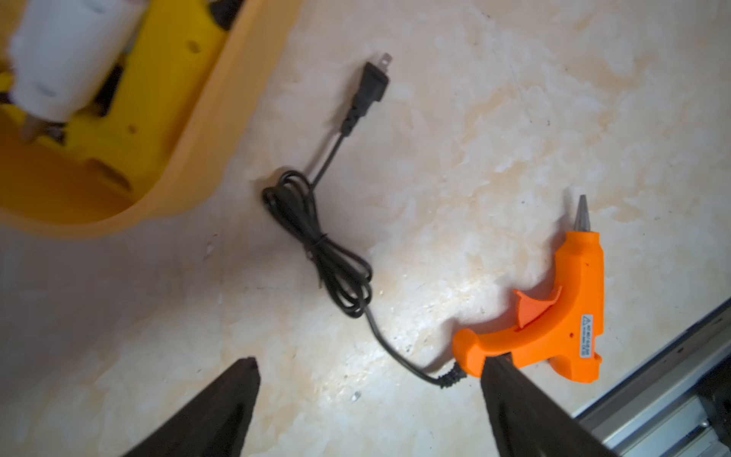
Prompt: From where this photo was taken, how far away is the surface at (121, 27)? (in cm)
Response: 11cm from the camera.

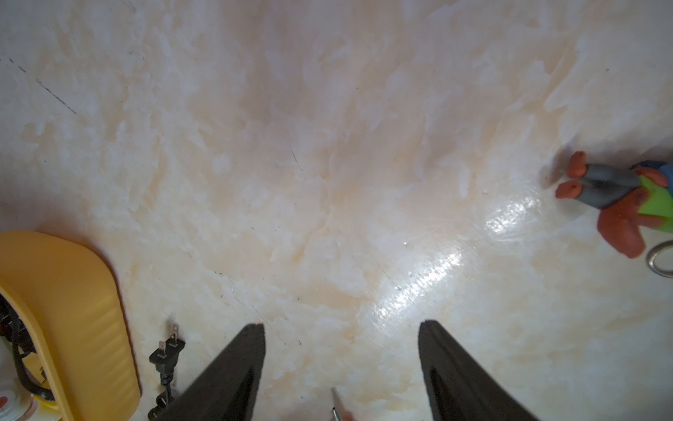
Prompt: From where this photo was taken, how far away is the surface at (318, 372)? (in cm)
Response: 21cm from the camera.

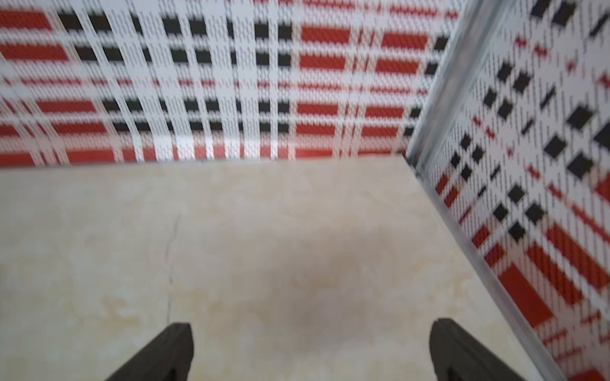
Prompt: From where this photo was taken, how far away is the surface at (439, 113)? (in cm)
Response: 43cm from the camera.

